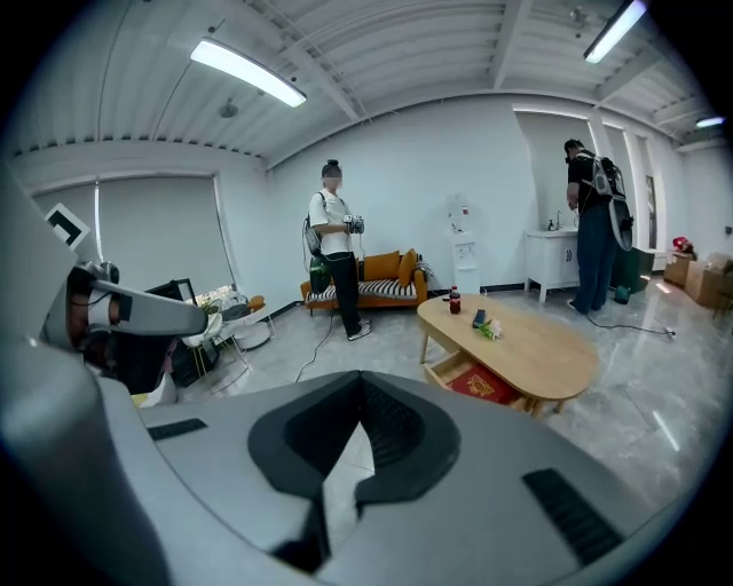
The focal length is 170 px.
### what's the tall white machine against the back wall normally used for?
dispensing drinking water

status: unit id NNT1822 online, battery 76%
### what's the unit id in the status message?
NNT1822

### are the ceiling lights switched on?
yes, they're on

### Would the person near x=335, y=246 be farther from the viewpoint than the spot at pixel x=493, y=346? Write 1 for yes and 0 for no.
1

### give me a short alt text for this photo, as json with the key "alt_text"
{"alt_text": "fisheye view of a bright room with two people standing, a sofa, a water dispenser and a wooden table with an open drawer"}

